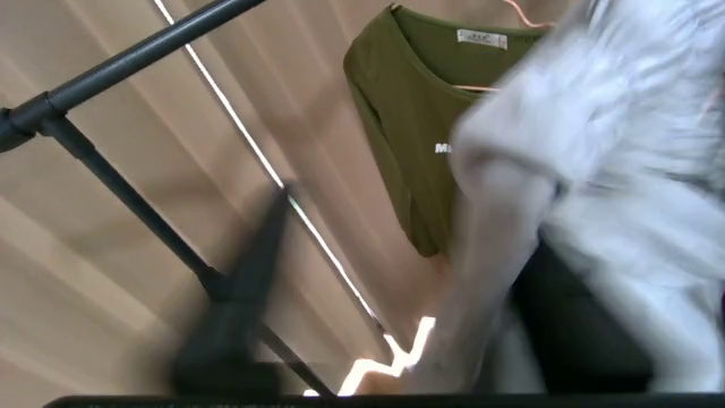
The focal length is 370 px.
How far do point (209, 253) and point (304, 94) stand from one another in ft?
1.24

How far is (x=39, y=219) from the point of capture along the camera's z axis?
616mm

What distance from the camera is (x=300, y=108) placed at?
67.2cm

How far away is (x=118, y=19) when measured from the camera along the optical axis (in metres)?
0.52

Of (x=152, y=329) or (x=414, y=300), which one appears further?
(x=414, y=300)

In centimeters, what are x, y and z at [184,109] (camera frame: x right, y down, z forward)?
(-29.1, -15.5, 60.5)

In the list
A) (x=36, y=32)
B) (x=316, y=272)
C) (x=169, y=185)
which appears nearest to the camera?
(x=36, y=32)

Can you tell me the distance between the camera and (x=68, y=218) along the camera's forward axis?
625 millimetres

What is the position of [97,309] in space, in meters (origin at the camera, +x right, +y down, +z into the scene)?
(-0.536, 0.219, 0.741)

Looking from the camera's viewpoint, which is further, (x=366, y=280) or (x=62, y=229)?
(x=366, y=280)

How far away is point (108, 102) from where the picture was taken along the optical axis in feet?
1.86

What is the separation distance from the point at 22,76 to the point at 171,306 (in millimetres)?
495

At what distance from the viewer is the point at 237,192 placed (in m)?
0.71

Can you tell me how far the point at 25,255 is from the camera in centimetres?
63.9

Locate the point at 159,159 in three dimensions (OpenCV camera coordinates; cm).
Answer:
(-35.0, -7.7, 63.6)

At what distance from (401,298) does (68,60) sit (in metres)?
0.89

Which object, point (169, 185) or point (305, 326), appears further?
point (305, 326)

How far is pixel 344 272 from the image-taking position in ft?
2.99

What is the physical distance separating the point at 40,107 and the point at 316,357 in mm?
878

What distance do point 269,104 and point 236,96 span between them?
0.06 meters

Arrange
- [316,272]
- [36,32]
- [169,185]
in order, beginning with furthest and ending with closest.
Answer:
[316,272] → [169,185] → [36,32]

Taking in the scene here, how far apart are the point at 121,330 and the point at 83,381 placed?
17.0cm

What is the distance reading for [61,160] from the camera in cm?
57.6
